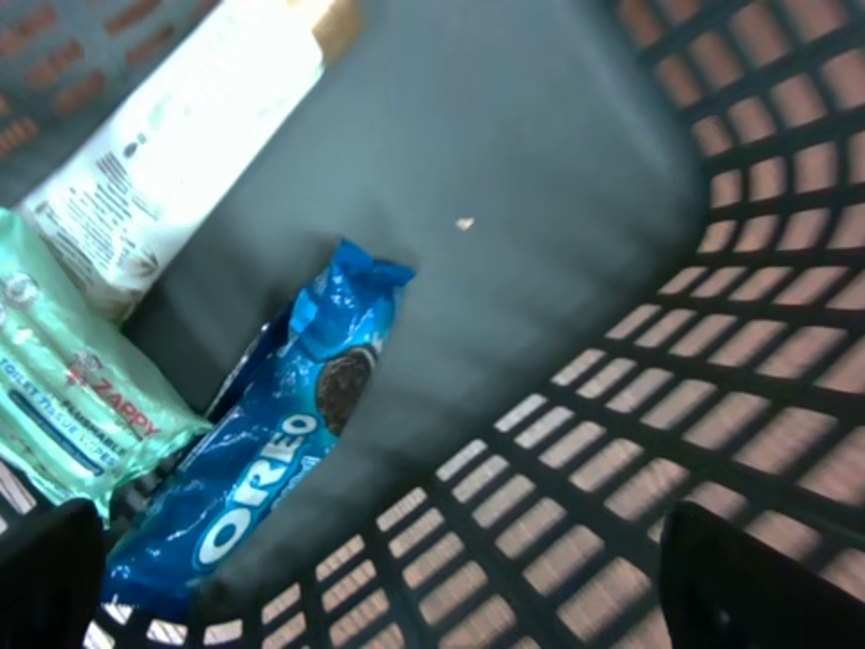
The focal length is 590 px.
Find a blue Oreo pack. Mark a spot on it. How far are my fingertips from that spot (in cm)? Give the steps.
Where the fingertips would meet: at (369, 534), depth ≈ 9.5 cm
Blue Oreo pack: at (271, 440), depth ≈ 26.2 cm
Forward = object depth − fingertip depth = 26.2 − 9.5 = 16.7 cm
Right of the fingertips ≈ -4.5 cm
Down from the fingertips ≈ 1.7 cm
Straight-line distance = √(forward² + right² + down²) = √(16.7² + (-4.5)² + 1.7²) = 17.4 cm
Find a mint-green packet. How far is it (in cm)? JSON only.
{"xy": [2, 348], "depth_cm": 23.1}
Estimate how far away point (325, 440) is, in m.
0.27
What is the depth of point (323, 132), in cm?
28.8
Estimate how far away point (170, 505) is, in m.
0.25
